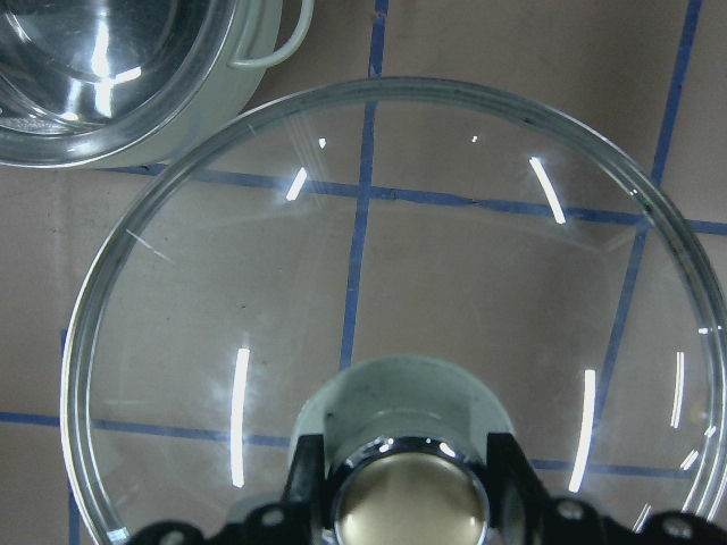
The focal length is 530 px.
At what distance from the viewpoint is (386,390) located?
15.5 cm

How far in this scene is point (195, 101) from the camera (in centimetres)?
29.3

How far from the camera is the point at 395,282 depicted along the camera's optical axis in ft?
1.473

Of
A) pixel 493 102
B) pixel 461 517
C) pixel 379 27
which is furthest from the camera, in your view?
pixel 379 27

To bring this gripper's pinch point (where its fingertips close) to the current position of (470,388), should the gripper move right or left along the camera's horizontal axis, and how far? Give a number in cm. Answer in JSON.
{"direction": "right", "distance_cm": 1.9}

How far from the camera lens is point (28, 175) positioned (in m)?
0.429

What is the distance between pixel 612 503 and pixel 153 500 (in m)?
0.408

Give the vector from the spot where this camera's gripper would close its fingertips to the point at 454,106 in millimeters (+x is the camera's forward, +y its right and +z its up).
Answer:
(23, 19, 115)

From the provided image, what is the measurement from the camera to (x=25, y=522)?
0.513 m

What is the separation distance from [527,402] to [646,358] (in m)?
0.111

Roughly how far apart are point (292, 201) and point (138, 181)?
0.423ft

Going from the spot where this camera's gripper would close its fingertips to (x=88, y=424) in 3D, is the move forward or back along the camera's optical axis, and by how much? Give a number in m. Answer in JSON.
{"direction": "forward", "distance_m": 0.033}

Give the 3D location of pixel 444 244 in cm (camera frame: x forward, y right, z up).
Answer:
(44.0, 6.6, 2.3)

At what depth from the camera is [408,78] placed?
0.586 feet

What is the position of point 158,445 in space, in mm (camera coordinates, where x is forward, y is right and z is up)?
(426, -167, -140)

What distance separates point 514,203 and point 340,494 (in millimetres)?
342

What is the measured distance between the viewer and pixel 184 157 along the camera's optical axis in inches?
7.20

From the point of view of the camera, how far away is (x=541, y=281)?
0.452 m

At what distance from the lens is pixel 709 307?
0.620 ft

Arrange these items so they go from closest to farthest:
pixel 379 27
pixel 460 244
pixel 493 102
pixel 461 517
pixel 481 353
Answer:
pixel 461 517
pixel 493 102
pixel 379 27
pixel 460 244
pixel 481 353

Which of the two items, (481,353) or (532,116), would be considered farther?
(481,353)

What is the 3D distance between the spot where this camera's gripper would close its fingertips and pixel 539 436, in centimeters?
37.4

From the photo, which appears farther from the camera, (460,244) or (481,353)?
(481,353)

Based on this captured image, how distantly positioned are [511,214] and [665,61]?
16.4 centimetres

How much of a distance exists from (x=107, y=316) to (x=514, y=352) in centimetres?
35.9

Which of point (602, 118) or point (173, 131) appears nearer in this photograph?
point (173, 131)

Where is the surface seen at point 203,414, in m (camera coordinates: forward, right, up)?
(0.421, -0.129, -0.114)
